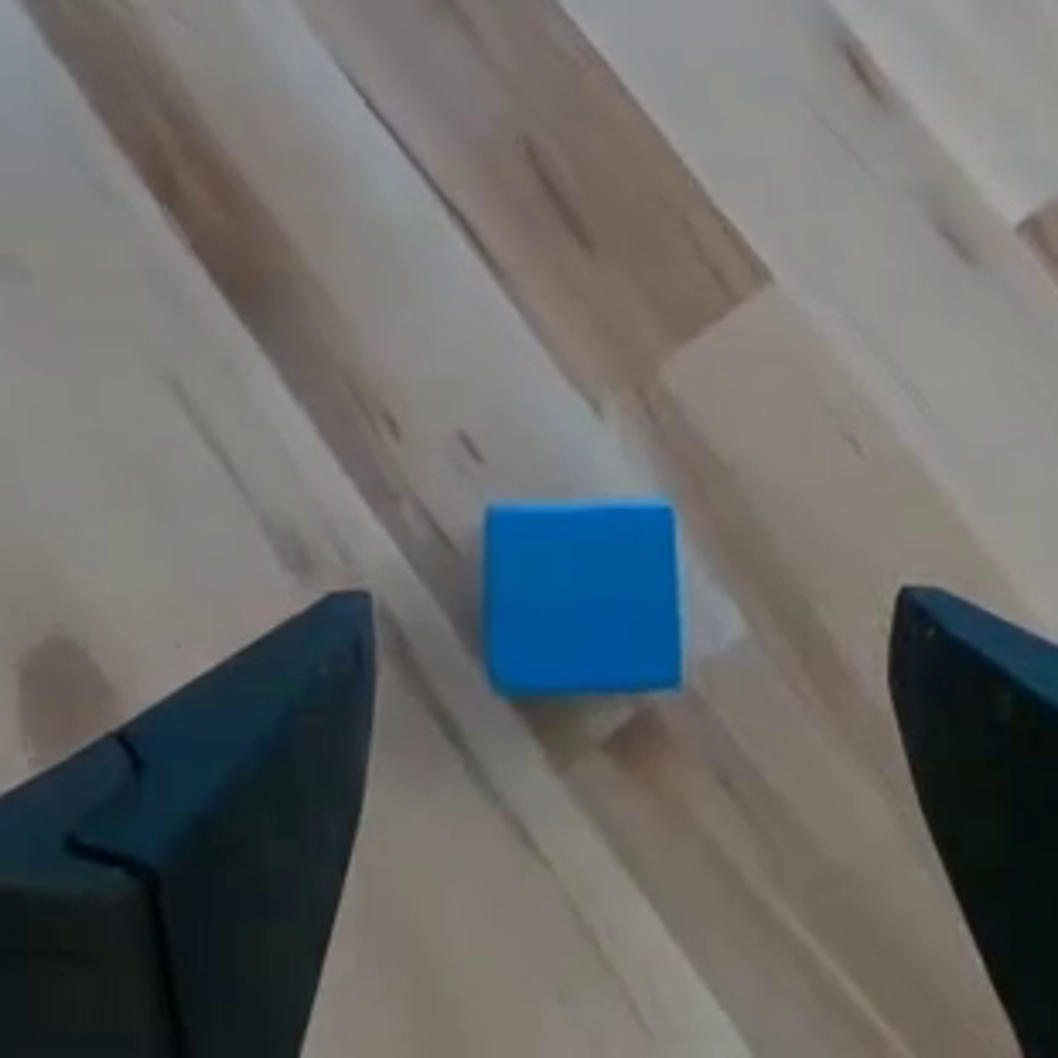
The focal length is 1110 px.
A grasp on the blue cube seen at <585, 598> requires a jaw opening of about 3.2cm.
